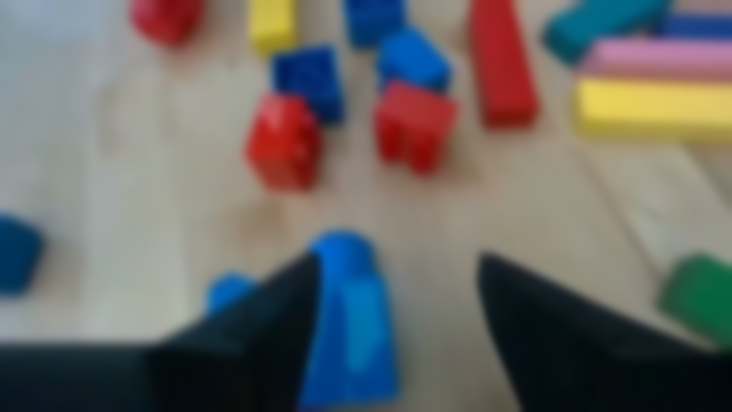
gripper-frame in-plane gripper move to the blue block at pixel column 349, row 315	1.7 centimeters left, then 1.8 centimeters down.
